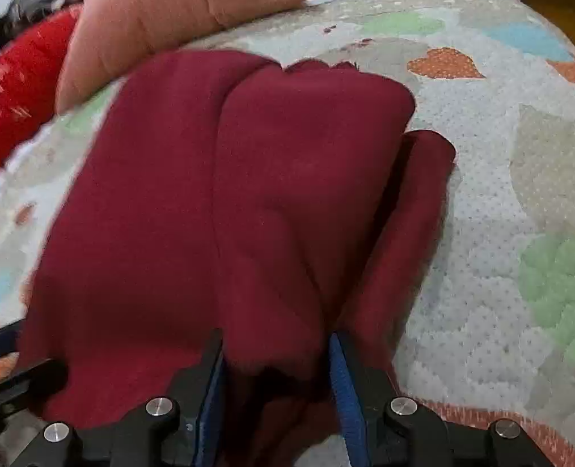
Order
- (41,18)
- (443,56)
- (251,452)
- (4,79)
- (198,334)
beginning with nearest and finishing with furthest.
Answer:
(251,452) < (198,334) < (443,56) < (4,79) < (41,18)

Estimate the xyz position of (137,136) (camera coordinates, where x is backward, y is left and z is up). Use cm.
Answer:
(-18.4, 8.6, 5.7)

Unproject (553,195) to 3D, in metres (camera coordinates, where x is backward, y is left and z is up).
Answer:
(-0.150, -0.145, 0.023)

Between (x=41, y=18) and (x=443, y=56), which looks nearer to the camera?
(x=443, y=56)

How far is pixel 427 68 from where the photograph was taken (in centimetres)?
24.3

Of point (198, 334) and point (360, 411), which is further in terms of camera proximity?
point (198, 334)

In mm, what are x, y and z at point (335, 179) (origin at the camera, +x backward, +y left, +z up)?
(-138, -19, 22)

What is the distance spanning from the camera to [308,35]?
0.353 meters

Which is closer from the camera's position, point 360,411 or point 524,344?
point 360,411

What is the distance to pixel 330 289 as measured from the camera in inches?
5.00

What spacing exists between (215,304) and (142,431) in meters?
0.069

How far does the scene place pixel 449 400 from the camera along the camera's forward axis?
115 millimetres

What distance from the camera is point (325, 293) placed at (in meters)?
0.126

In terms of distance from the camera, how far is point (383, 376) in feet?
0.289

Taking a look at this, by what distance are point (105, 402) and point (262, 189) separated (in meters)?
0.118

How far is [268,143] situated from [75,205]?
11.9cm

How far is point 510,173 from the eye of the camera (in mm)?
167

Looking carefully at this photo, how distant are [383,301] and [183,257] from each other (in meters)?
0.083

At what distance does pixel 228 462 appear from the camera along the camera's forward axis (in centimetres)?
10.3

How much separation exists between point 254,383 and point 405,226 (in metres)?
0.089

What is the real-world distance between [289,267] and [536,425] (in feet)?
0.387

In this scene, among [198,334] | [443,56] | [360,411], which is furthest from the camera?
[443,56]

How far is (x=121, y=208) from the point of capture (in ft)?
0.535
